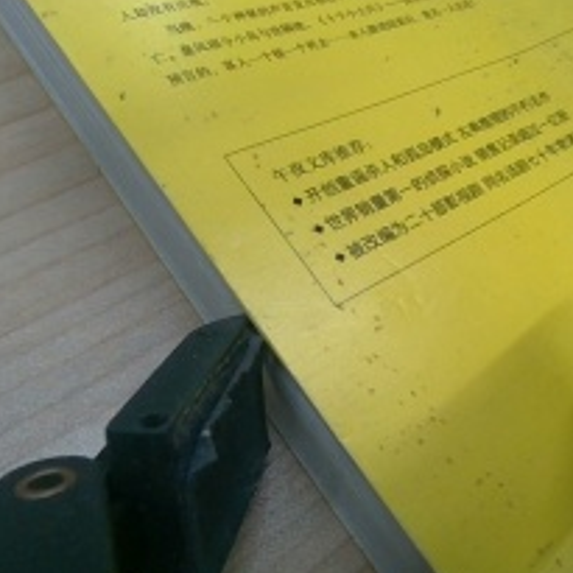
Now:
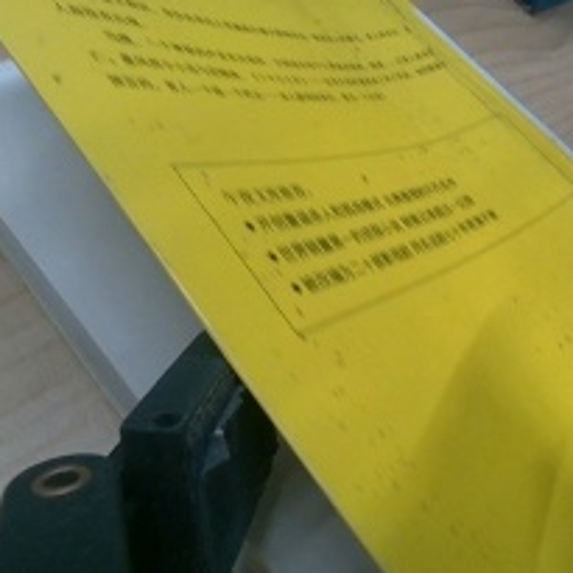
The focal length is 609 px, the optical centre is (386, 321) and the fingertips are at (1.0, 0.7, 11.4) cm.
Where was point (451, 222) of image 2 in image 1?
[537, 144]
